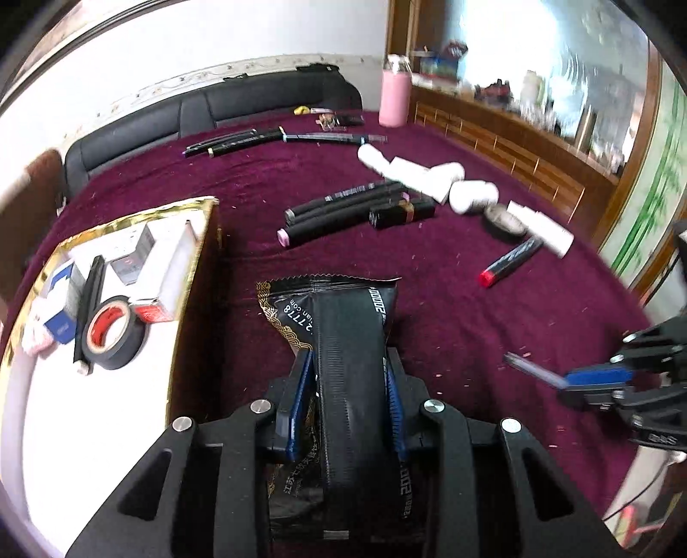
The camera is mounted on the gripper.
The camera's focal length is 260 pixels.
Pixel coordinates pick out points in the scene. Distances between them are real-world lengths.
the point at (344, 403)–the point at (155, 201) distance - 39 centimetres
distant one of the point at (465, 137), the point at (155, 201) - the point at (465, 137)
farther from viewpoint the point at (187, 457) vs the point at (388, 189) - the point at (388, 189)
the point at (174, 266) distance from lens - 17 centimetres
estimated depth of the point at (209, 368) - 15 centimetres
the point at (187, 457) distance from the point at (465, 137) - 125 centimetres
distance between the point at (209, 368) and the point at (174, 266) - 8 centimetres
sensor-to-point at (344, 403) distance - 9 centimetres
